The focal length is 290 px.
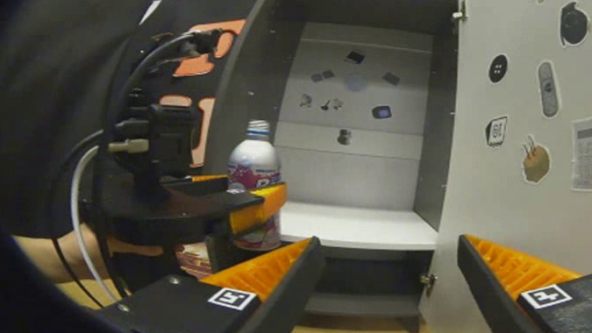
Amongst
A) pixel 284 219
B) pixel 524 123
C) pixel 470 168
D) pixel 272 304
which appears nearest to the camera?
pixel 272 304

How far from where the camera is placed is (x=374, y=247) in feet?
1.426

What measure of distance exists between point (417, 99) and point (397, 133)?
123 millimetres

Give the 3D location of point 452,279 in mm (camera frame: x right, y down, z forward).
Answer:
(201, 191, 320)

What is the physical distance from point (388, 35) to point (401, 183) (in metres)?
0.482

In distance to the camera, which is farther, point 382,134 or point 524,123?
point 382,134

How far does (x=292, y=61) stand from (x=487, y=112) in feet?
1.914

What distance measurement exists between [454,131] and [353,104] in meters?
0.362

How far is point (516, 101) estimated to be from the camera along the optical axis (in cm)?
20.1

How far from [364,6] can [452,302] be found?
0.709 metres

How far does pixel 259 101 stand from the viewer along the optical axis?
566 mm

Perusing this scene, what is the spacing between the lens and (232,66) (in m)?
0.415

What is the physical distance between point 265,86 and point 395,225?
1.411 ft

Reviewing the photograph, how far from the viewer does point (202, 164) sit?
944 mm

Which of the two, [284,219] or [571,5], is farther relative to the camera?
[284,219]

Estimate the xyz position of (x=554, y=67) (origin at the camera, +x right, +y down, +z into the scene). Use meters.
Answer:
(0.200, -0.087, 0.135)

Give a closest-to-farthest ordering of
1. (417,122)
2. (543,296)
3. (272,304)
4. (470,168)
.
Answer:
1. (543,296)
2. (272,304)
3. (470,168)
4. (417,122)

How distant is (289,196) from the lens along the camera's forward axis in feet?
2.421

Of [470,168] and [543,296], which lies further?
[470,168]

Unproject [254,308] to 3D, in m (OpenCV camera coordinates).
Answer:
(-0.019, 0.056, 0.087)

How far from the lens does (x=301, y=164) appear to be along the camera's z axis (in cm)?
72.6

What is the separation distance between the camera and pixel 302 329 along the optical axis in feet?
1.750

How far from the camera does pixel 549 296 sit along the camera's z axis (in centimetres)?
5.1
